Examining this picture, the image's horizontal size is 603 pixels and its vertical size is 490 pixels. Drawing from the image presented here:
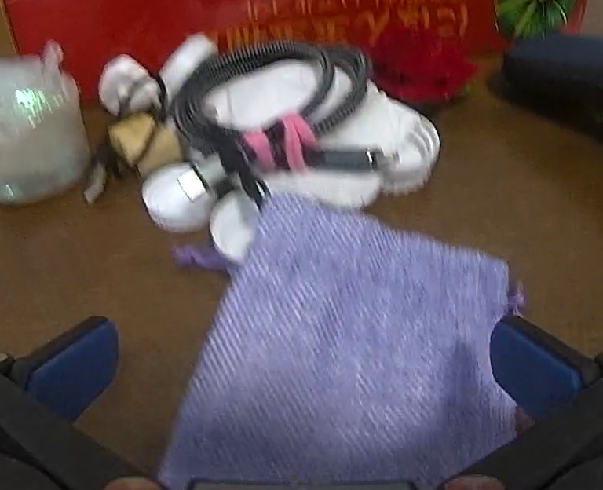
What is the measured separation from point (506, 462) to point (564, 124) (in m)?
0.248

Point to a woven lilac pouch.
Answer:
(348, 351)

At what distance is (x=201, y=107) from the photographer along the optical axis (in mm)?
262

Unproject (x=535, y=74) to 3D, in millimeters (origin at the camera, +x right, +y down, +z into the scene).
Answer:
(116, -83, 266)

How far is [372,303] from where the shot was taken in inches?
7.23

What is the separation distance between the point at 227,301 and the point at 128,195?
0.095 m

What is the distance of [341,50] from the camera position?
0.877ft

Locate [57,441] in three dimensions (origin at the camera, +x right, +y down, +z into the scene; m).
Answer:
(-0.033, 0.028, 0.072)

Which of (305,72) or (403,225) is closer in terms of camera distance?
(403,225)

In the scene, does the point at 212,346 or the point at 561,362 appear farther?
the point at 212,346

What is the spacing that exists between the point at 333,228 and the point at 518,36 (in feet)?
0.664

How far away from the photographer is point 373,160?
0.216 m

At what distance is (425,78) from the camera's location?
0.849ft

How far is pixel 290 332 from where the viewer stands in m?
0.174

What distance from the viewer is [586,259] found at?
213mm

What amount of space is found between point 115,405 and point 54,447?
113mm

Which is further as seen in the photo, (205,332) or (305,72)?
(305,72)

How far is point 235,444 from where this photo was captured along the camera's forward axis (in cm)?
15.8
